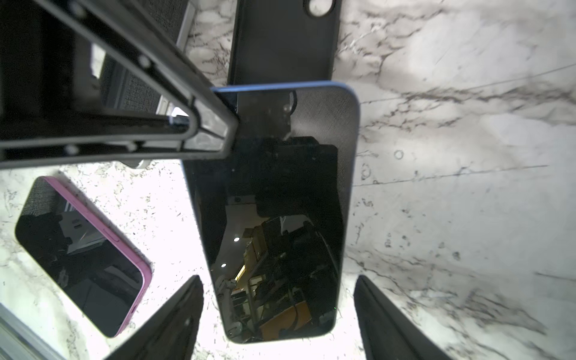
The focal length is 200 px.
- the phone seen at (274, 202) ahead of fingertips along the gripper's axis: 0.014 metres
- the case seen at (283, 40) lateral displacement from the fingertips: 0.005 metres to the right
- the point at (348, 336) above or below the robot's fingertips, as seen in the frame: Below
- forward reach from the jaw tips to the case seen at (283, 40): 0.110 metres
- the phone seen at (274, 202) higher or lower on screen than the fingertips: Higher
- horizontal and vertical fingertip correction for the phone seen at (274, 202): 0.002 metres to the left; 0.035 metres up
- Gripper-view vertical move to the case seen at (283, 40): Up
